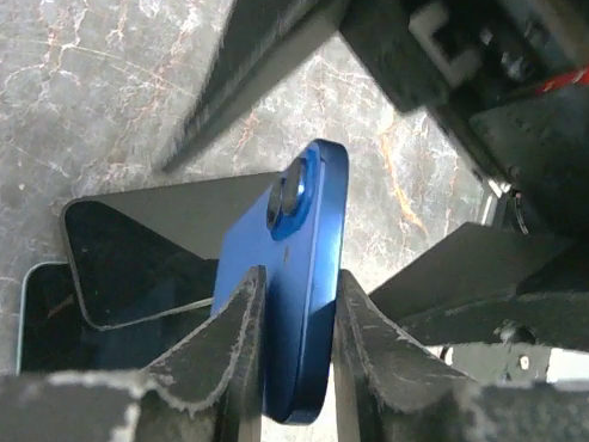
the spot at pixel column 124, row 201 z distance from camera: 0.290 meters.
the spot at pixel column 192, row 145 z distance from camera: 0.158 meters.
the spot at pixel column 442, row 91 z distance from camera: 0.139 meters.
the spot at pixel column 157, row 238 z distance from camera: 0.295 meters.
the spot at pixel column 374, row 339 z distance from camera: 0.092 meters.
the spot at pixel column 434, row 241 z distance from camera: 0.409 meters.
